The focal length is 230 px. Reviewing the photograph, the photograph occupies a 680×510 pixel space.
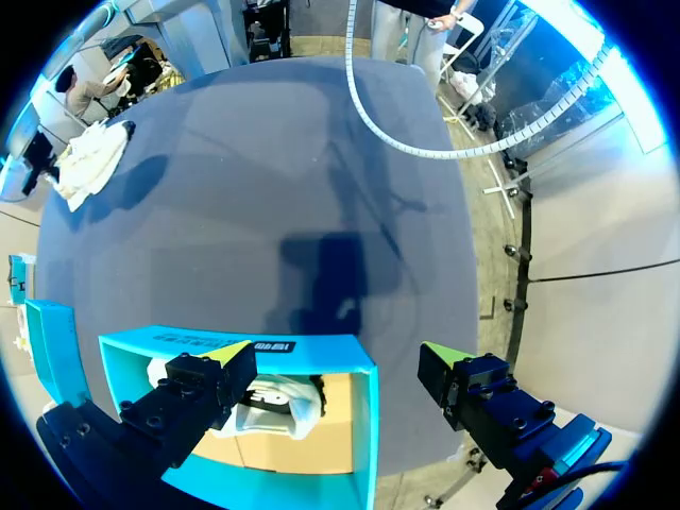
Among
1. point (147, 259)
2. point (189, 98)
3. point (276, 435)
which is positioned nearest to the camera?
point (276, 435)

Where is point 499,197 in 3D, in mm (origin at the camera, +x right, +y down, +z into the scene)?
(1165, -456, 1268)

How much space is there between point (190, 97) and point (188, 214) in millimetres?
355

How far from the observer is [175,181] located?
33.6cm

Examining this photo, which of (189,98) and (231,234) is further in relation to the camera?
(189,98)

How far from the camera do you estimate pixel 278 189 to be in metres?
0.348

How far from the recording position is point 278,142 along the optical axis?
359mm

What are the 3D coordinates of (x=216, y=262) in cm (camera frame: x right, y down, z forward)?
(-19.6, 0.4, 32.5)

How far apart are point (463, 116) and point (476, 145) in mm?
275

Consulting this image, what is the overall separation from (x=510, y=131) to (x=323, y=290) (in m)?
1.963

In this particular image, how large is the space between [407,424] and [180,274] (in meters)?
0.480

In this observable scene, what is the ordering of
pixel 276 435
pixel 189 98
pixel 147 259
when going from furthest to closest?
1. pixel 189 98
2. pixel 147 259
3. pixel 276 435

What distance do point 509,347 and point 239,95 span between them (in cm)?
187.6

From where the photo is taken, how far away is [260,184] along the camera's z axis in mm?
347

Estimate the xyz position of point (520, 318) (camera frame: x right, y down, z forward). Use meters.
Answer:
(1.227, 0.391, 1.112)

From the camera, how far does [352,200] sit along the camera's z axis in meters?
0.354

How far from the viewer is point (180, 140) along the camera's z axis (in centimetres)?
34.8

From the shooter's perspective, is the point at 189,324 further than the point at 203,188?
No

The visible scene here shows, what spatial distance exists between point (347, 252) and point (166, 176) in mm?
399

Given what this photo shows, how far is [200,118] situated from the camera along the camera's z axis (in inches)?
14.07

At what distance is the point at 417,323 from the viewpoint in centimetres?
33.6

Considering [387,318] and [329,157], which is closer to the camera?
[387,318]

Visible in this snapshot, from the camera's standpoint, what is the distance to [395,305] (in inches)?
13.28
